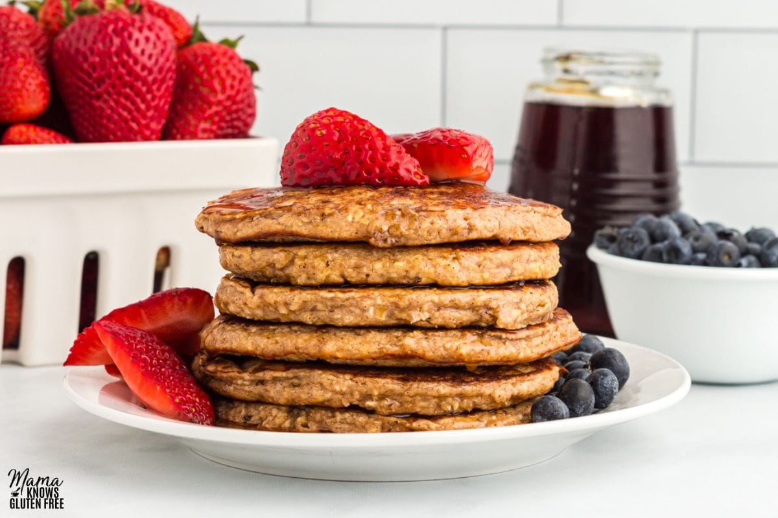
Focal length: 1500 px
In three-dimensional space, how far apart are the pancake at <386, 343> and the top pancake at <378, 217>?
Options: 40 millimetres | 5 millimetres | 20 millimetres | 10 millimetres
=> 40 millimetres
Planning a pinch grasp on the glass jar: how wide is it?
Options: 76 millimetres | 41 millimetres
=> 76 millimetres
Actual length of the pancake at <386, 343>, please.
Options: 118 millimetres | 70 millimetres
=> 118 millimetres
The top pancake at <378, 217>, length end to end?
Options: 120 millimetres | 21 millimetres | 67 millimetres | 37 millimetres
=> 120 millimetres
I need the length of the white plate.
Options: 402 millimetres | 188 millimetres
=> 188 millimetres
